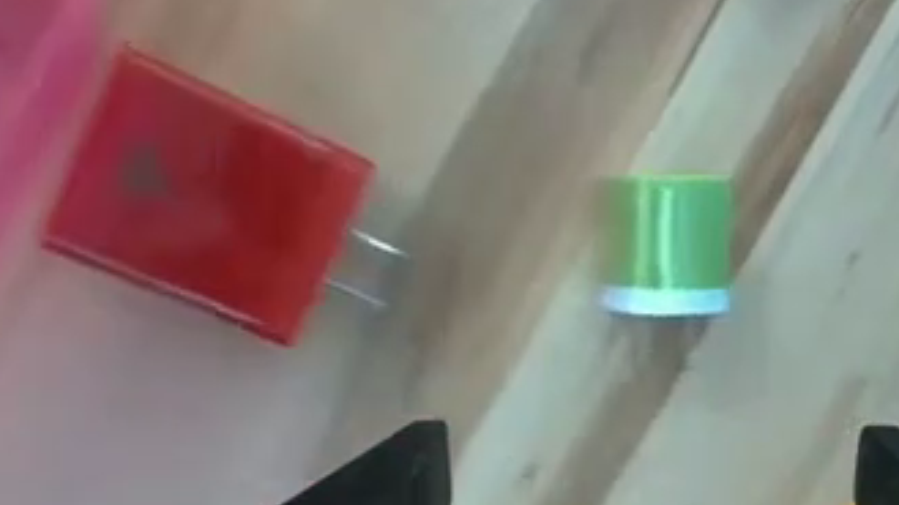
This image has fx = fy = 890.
Operator: Checking alignment with the green plug at column 662, row 244: does the arm go left or right?
Robot: For the green plug at column 662, row 244, it's right.
Operator: The red plug block at column 211, row 192 is the target. How far do I shift sideways and vertically to align? A rough figure will do.
Robot: The offset is 9 centimeters to the left and 2 centimeters up.
Operator: How far away along the pointing direction is the green plug at column 662, row 244 from the gripper fingertips? A rough figure will do.
Robot: About 11 centimeters along the axis.
Operator: How far past the fingertips, in the pointing direction, is the red plug block at column 211, row 192? A rough figure will do.
Robot: 9 centimeters along the approach axis.
